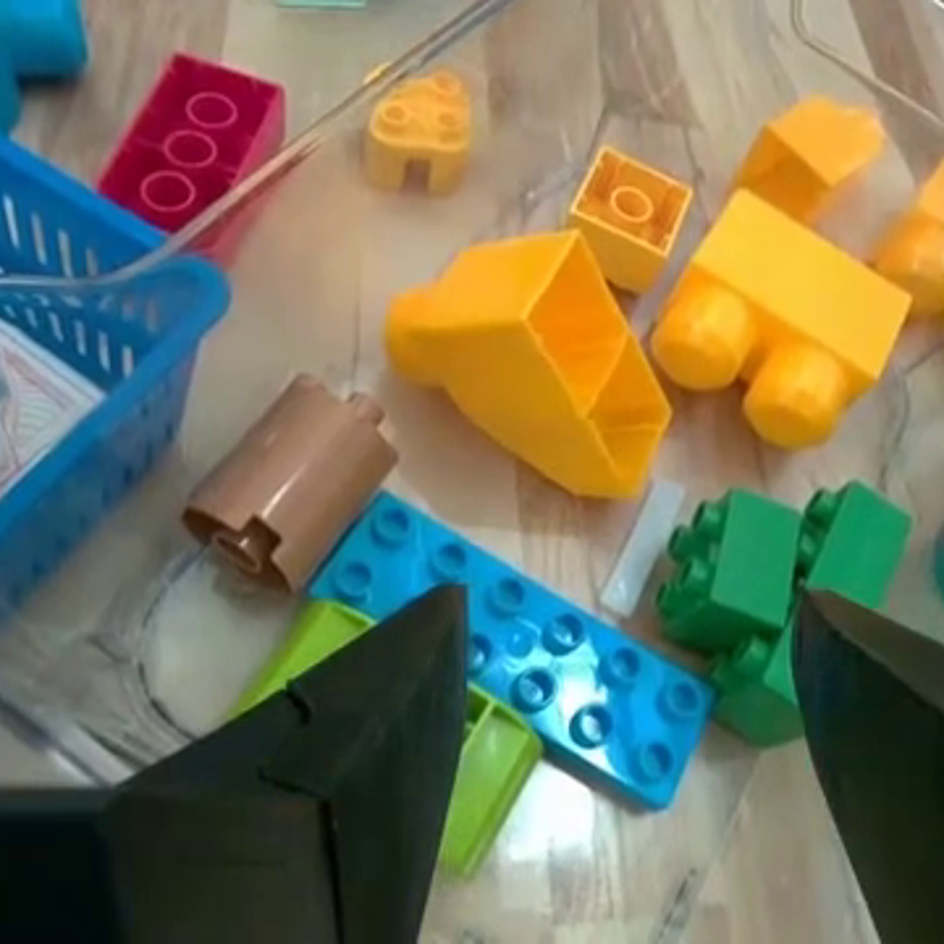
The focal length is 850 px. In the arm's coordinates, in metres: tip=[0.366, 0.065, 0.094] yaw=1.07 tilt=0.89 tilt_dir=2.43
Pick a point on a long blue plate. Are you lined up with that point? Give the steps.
Long blue plate: at (512, 651)
Spot straight below the gripper: (506, 751)
Offset right in the picture ≈ 0.002 m
Offset up in the picture ≈ 0.024 m
Picture right, in the arm's axes = (cos(yaw), sin(yaw)) = (cos(1.07), sin(1.07)) = (0.480, 0.877)
Picture up, in the arm's axes = (-sin(yaw), cos(yaw)) = (-0.877, 0.480)
Move = offset right × picture right + offset up × picture up = 0.002 × (0.480, 0.877) + 0.024 × (-0.877, 0.480) = (-0.020, 0.013) m
Target = tip + move = (0.366, 0.065) + (-0.020, 0.013) = (0.346, 0.078) m
Distance to move = √((-0.020)² + 0.013²) = 0.024 m
Lined up (within 0.02 m)? 0.024 ≥ 0.02, so no
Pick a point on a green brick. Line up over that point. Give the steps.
Green brick: at (767, 601)
Spot straight below the gripper: (506, 751)
Offset right in the picture ≈ 0.059 m
Offset up in the picture ≈ 0.034 m
Picture right, in the arm's axes = (cos(yaw), sin(yaw)) = (cos(1.07), sin(1.07)) = (0.480, 0.877)
Picture up, in the arm's axes = (-sin(yaw), cos(yaw)) = (-0.877, 0.480)
Move = offset right × picture right + offset up × picture up = 0.059 × (0.480, 0.877) + 0.034 × (-0.877, 0.480) = (-0.001, 0.068) m
Target = tip + move = (0.366, 0.065) + (-0.001, 0.068) = (0.365, 0.133) m
Distance to move = √((-0.001)² + 0.068²) = 0.068 m
Lined up to begin with (within 0.02 m)? 0.068 ≥ 0.02, so no
